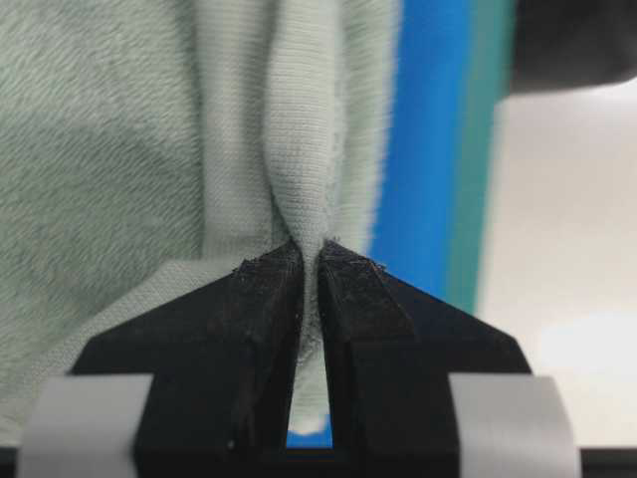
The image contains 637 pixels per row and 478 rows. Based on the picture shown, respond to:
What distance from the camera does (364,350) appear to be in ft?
0.27

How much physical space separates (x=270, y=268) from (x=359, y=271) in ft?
0.06

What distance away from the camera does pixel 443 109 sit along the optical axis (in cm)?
17.7

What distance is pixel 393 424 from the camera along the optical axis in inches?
2.76

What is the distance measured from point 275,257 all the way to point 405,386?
6.0 centimetres

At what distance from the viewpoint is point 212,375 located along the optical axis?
0.07 meters

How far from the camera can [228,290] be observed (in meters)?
0.11

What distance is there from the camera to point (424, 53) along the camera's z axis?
171 mm

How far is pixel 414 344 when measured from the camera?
0.280ft

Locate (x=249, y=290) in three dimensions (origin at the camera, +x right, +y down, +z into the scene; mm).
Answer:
(-10, 9, 106)

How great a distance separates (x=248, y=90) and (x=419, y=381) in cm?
9.7

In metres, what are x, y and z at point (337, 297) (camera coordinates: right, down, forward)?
(0.005, 0.011, 0.108)

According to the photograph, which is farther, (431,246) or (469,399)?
(431,246)

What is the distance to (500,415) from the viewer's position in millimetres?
68

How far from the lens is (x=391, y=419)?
0.07 metres

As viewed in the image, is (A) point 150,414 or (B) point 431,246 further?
(B) point 431,246

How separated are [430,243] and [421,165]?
0.078 ft

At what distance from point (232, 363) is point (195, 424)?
11mm

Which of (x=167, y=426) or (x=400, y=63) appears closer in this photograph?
(x=167, y=426)

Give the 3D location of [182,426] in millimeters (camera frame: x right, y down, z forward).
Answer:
(-13, 20, 68)
